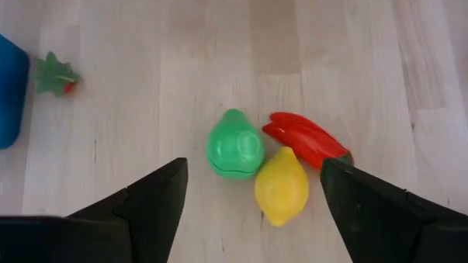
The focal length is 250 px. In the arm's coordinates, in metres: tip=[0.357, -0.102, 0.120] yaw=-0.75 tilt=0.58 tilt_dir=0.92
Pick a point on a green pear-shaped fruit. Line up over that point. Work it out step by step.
Green pear-shaped fruit: pixel (235, 146)
Spot straight below the gripper: (246, 176)
Gap right in the image ~ -0.007 m
Gap up in the image ~ 0.022 m
Image right, in the arm's axes = (cos(yaw), sin(yaw)) = (cos(-0.75), sin(-0.75)) = (0.732, -0.682)
Image up, in the arm's axes = (-sin(yaw), cos(yaw)) = (0.682, 0.732)
Move = gap right * image right + gap up * image up = -0.007 * (0.732, -0.682) + 0.022 * (0.682, 0.732) = (0.010, 0.021) m
Target = tip + move = (0.357, -0.102) + (0.010, 0.021) = (0.367, -0.081) m
Length of the move = sqrt(0.010**2 + 0.021**2) = 0.023 m
Already lined up (within 0.02 m)? 0.023 >= 0.02, so no
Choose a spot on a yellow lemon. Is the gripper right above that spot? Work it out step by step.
Yellow lemon: pixel (282, 181)
Spot straight below the gripper: (246, 176)
Gap right in the image ~ 0.027 m
Gap up in the image ~ -0.004 m
Image right, in the arm's axes = (cos(yaw), sin(yaw)) = (cos(-0.75), sin(-0.75)) = (0.732, -0.682)
Image up, in the arm's axes = (-sin(yaw), cos(yaw)) = (0.682, 0.732)
Move = gap right * image right + gap up * image up = 0.027 * (0.732, -0.682) + (-0.004) * (0.682, 0.732) = (0.017, -0.021) m
Target = tip + move = (0.357, -0.102) + (0.017, -0.021) = (0.374, -0.123) m
Length of the move = sqrt(0.017**2 + (-0.021)**2) = 0.027 m
Lined up (within 0.02 m)? 0.027 >= 0.02, so no
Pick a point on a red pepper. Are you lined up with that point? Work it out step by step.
Red pepper: pixel (292, 129)
Spot straight below the gripper: (246, 176)
Gap right in the image ~ 0.041 m
Gap up in the image ~ 0.040 m
Image right, in the arm's axes = (cos(yaw), sin(yaw)) = (cos(-0.75), sin(-0.75)) = (0.732, -0.682)
Image up, in the arm's axes = (-sin(yaw), cos(yaw)) = (0.682, 0.732)
Move = gap right * image right + gap up * image up = 0.041 * (0.732, -0.682) + 0.040 * (0.682, 0.732) = (0.057, 0.001) m
Target = tip + move = (0.357, -0.102) + (0.057, 0.001) = (0.414, -0.101) m
Length of the move = sqrt(0.057**2 + 0.001**2) = 0.057 m
Lined up (within 0.02 m)? 0.057 >= 0.02, so no
